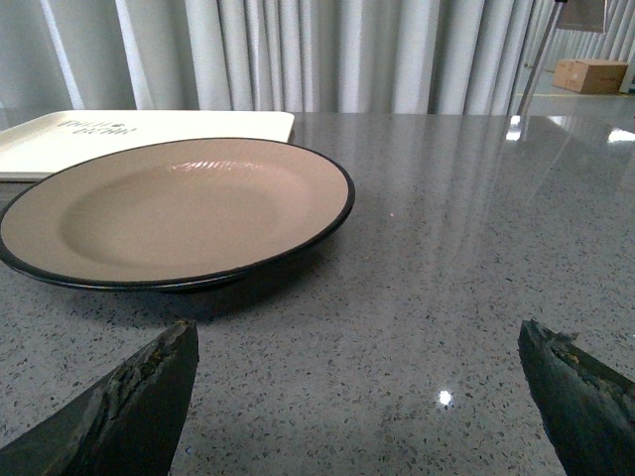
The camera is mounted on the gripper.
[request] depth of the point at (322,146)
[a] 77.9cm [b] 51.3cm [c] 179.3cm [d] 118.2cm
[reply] [b] 51.3cm
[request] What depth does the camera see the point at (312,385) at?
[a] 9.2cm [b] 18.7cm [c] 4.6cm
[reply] [b] 18.7cm
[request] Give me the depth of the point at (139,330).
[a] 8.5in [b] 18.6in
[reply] [a] 8.5in
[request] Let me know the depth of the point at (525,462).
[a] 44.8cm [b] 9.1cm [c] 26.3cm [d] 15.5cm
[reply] [d] 15.5cm
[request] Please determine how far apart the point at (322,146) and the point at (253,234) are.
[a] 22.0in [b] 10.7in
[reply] [b] 10.7in
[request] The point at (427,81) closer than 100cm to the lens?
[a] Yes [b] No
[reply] [a] Yes
